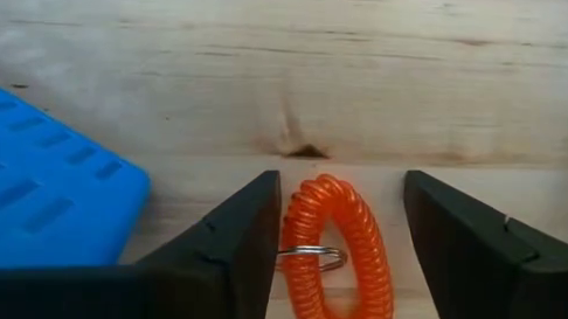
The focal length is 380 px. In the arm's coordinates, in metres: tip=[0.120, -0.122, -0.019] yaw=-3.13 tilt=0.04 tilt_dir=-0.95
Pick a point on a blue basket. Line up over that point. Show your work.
Blue basket: pixel (40, 196)
Spot straight below the gripper: (350, 183)
Error right in the image ≈ -0.062 m
Error up in the image ≈ 0.016 m (measured parallel to the ground, though from here the point appears below the landing spot)
Image right, in the arm's axes = (cos(yaw), sin(yaw)) = (cos(-3.13), sin(-3.13)) = (-1.000, -0.012)
Image up, in the arm's axes = (-sin(yaw), cos(yaw)) = (0.012, -1.000)
Move = error right · image right + error up · image up = -0.062 · (-1.000, -0.012) + 0.016 · (0.012, -1.000) = (0.062, -0.015) m
Goal = tip + move = (0.120, -0.122) + (0.062, -0.015) = (0.182, -0.137) m
Distance to move = √(0.062² + (-0.015)²) = 0.064 m
Lined up already (within 0.02 m)? 0.064 ≥ 0.02, so no
